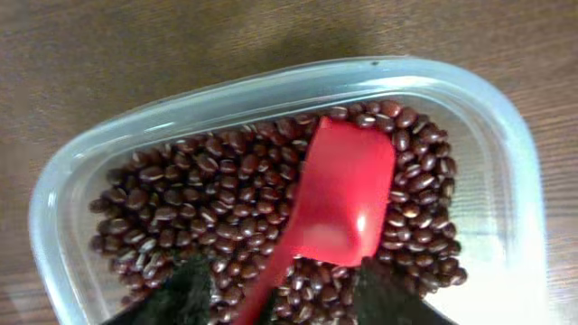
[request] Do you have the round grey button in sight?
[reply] No
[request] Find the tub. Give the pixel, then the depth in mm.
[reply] (69, 184), 96mm
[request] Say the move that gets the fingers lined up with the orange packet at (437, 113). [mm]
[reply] There isn't an orange packet in this view.
